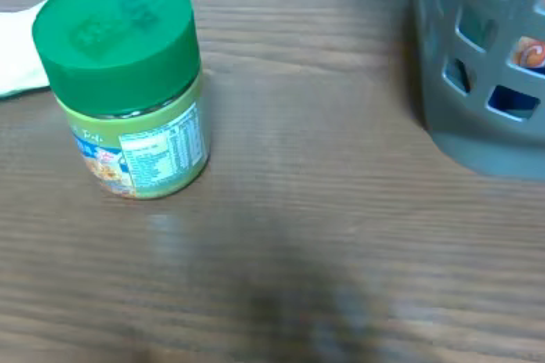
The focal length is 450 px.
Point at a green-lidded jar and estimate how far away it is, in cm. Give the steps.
Pixel: (117, 43)
Opposite edges: (58, 102), (202, 88)
Size in the image = √((202 − 58)² + (102 − 88)²) = 145 px
Physical size ≈ 6.2 cm
Distance = focal length × physical size / size in the image = 450 × 6.2 / 145 = 19.2 cm
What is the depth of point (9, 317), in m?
0.207
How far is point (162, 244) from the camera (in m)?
0.222
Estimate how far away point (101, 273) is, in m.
0.216
